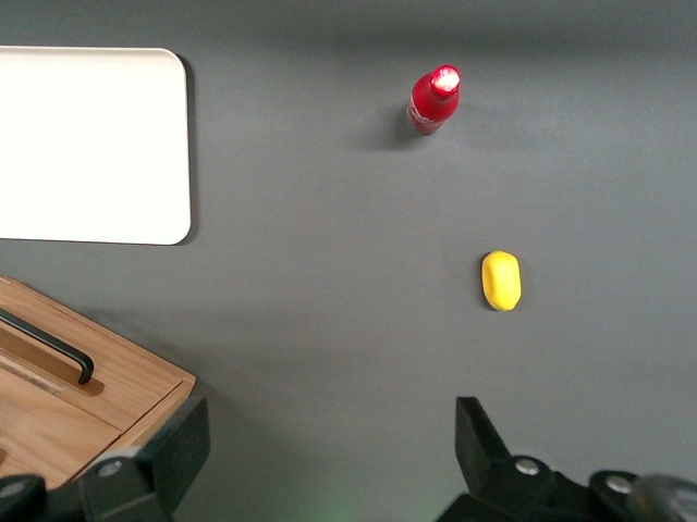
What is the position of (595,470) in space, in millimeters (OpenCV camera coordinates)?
(367, 317, 630)

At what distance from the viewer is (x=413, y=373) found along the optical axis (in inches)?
24.30

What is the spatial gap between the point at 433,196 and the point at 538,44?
0.234 meters

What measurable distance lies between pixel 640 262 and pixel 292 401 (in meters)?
0.537

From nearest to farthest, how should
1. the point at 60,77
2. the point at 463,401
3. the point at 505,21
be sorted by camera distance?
the point at 463,401
the point at 505,21
the point at 60,77

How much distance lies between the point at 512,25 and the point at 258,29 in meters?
0.329

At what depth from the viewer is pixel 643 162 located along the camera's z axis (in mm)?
554

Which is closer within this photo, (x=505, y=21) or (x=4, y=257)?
(x=505, y=21)

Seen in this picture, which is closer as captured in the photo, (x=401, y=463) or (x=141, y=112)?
(x=141, y=112)

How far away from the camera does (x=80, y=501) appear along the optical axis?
0.091m

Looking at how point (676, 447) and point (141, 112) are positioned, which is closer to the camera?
point (141, 112)

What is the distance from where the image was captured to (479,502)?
8.0 centimetres

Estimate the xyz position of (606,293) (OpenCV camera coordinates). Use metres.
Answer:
(0.354, 0.044, 0.584)

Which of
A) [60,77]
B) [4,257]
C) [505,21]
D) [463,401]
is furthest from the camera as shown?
[4,257]

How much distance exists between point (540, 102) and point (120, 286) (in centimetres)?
64.2

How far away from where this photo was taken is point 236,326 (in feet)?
2.027

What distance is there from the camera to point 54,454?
402 mm

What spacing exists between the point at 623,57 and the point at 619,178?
15.4cm

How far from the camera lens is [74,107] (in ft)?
1.879

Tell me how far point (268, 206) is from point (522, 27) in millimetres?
406

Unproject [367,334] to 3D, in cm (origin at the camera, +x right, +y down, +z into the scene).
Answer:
(2.1, 10.6, 61.1)

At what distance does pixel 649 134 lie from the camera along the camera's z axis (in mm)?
548

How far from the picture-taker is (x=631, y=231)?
0.569m
